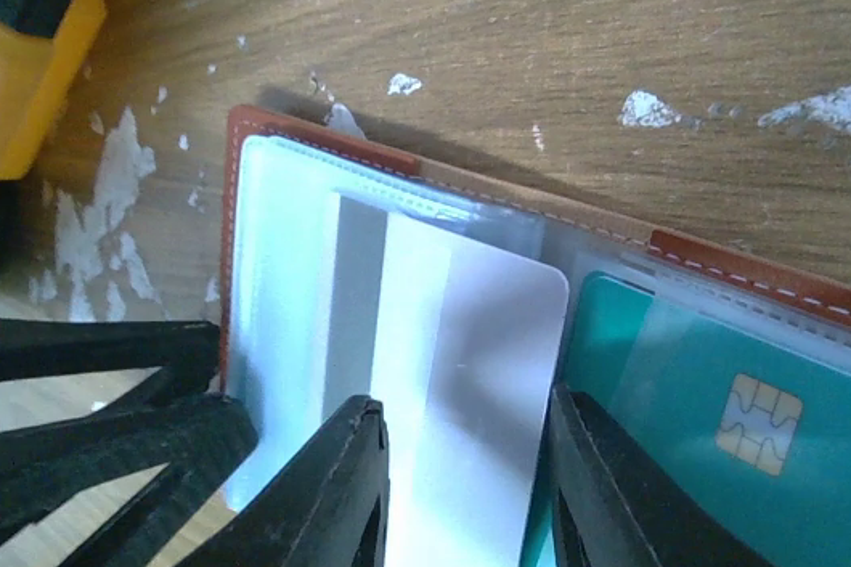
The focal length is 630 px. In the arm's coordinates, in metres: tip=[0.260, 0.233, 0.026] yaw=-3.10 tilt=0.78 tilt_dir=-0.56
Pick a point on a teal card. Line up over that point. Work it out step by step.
Teal card: at (850, 503)
Going straight down, the gripper lands at: (490, 420)
Gap right in the image: about 0.049 m
Gap up in the image: about 0.000 m
Image right, in the arm's axes = (cos(yaw), sin(yaw)) = (cos(-3.10), sin(-3.10)) = (-0.999, -0.042)
Image up, in the arm's axes = (-sin(yaw), cos(yaw)) = (0.042, -0.999)
Move = gap right * image right + gap up * image up = 0.049 * (-0.999, -0.042) + 0.000 * (0.042, -0.999) = (-0.049, -0.002) m
Target = tip + move = (0.260, 0.233) + (-0.049, -0.002) = (0.211, 0.231) m
Distance to move = sqrt((-0.049)^2 + (-0.002)^2) = 0.049 m
Lined up already (within 0.02 m)? 0.049 >= 0.02, so no
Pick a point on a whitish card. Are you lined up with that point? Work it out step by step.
Whitish card: at (464, 358)
Going straight down, the gripper lands at: (490, 420)
Gap right in the image: about -0.005 m
Gap up in the image: about 0.009 m
Image right, in the arm's axes = (cos(yaw), sin(yaw)) = (cos(-3.10), sin(-3.10)) = (-0.999, -0.042)
Image up, in the arm's axes = (-sin(yaw), cos(yaw)) = (0.042, -0.999)
Move = gap right * image right + gap up * image up = -0.005 * (-0.999, -0.042) + 0.009 * (0.042, -0.999) = (0.005, -0.009) m
Target = tip + move = (0.260, 0.233) + (0.005, -0.009) = (0.265, 0.224) m
Distance to move = sqrt(0.005^2 + (-0.009)^2) = 0.010 m
Lined up (within 0.02 m)? 0.010 < 0.02, so yes
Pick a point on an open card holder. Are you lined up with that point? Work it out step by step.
Open card holder: at (236, 230)
Going straight down, the gripper lands at: (490, 420)
Gap right in the image: about -0.068 m
Gap up in the image: about 0.028 m
Image right, in the arm's axes = (cos(yaw), sin(yaw)) = (cos(-3.10), sin(-3.10)) = (-0.999, -0.042)
Image up, in the arm's axes = (-sin(yaw), cos(yaw)) = (0.042, -0.999)
Move = gap right * image right + gap up * image up = -0.068 * (-0.999, -0.042) + 0.028 * (0.042, -0.999) = (0.069, -0.025) m
Target = tip + move = (0.260, 0.233) + (0.069, -0.025) = (0.329, 0.208) m
Distance to move = sqrt(0.069^2 + (-0.025)^2) = 0.073 m
Lined up (within 0.02 m)? 0.073 >= 0.02, so no
